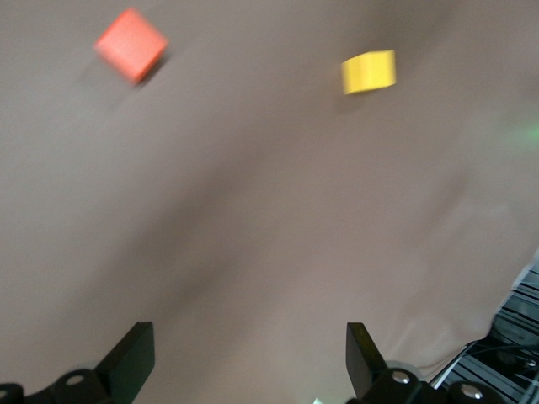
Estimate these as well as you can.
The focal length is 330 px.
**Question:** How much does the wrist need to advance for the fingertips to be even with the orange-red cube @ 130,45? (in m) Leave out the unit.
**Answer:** 0.210

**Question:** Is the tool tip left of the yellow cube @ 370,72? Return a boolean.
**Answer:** true

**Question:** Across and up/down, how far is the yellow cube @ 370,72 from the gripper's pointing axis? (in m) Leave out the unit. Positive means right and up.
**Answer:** 0.156, 0.232

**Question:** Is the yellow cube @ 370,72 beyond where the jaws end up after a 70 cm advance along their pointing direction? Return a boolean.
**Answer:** false

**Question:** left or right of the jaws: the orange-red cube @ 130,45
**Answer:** left

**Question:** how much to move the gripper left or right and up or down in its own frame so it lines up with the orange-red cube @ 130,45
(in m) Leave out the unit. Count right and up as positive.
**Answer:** -0.144, 0.221

